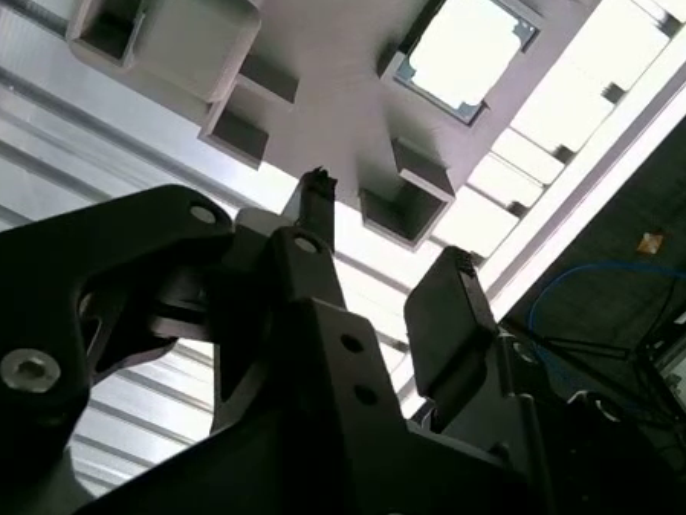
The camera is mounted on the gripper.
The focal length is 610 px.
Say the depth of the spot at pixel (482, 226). approx. 36.3cm
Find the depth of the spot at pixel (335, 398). approx. 7.9cm
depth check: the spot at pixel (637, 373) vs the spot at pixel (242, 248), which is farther the spot at pixel (637, 373)
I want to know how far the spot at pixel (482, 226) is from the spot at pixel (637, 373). approx. 111.7cm
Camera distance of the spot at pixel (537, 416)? approx. 9.7cm
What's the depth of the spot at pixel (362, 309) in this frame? approx. 39.3cm
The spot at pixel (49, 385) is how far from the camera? approx. 6.7cm
